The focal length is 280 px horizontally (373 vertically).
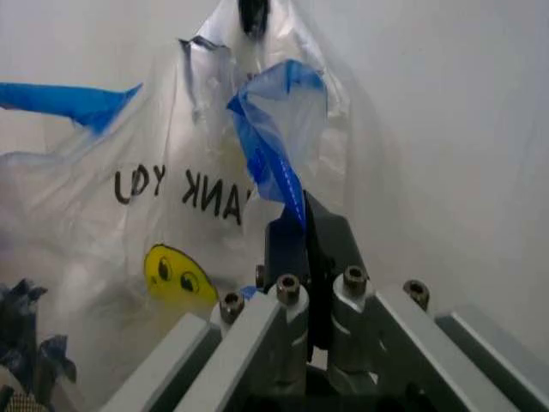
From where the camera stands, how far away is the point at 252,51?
1.475ft

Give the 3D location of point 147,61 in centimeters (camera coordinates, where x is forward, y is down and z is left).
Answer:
(54.0, -21.7, 24.5)

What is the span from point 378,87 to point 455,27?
4.24 inches

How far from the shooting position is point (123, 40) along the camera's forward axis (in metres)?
0.550

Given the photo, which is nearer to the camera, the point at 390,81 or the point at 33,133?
the point at 390,81

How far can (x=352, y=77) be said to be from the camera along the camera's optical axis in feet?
1.388

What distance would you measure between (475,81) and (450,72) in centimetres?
3.2

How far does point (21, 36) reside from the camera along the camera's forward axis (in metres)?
0.638

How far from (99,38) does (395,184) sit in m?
0.611

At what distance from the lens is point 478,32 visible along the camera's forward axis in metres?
0.362

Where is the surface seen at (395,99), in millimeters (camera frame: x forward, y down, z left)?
(410, -121, -181)

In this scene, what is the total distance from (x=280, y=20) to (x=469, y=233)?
14.61 inches

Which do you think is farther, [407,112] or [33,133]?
[33,133]

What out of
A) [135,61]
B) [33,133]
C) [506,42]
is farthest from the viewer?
[33,133]

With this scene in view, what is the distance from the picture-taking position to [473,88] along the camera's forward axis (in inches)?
14.75

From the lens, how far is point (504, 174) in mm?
382

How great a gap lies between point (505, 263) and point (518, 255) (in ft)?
0.058

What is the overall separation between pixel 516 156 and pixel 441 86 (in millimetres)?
122

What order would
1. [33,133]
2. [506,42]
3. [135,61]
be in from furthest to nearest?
1. [33,133]
2. [135,61]
3. [506,42]

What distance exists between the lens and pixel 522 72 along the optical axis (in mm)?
354

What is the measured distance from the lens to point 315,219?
119mm

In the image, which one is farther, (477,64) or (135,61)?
(135,61)

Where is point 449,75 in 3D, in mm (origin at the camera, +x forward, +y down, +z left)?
(381, -139, -245)
